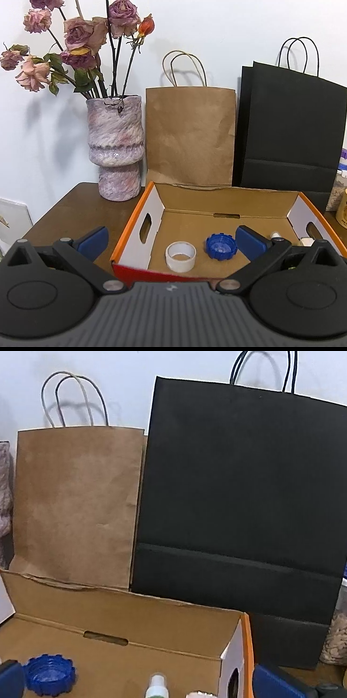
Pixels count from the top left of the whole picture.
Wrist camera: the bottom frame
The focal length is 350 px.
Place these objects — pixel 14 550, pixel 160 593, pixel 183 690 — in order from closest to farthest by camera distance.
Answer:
pixel 183 690 < pixel 160 593 < pixel 14 550

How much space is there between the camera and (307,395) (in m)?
0.47

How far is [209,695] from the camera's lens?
280 millimetres

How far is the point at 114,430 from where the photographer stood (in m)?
0.46

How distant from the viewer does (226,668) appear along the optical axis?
1.186ft

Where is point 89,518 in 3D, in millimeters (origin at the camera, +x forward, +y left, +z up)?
(469, 113, 9)

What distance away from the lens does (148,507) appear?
1.357 feet

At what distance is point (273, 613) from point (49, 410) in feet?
1.48

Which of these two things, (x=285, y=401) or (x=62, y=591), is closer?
(x=285, y=401)

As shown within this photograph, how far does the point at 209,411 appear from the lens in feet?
1.28

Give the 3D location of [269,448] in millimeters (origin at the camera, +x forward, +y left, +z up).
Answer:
(383, -109, 89)

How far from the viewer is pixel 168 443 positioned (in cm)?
40.1

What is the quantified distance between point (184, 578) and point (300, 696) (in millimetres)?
327

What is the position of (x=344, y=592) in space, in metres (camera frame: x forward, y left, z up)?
(0.398, -0.217, -0.076)

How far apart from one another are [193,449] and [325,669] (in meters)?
0.33

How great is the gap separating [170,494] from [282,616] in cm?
20.0

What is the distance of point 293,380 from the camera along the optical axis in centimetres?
45.3

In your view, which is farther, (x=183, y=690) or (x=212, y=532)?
(x=212, y=532)

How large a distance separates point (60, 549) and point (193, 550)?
19.4cm

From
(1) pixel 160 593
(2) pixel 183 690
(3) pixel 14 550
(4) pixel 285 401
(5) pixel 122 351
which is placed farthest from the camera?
(3) pixel 14 550

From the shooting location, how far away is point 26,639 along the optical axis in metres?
0.39

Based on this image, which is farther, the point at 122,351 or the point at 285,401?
the point at 122,351

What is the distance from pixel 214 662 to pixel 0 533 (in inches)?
14.27
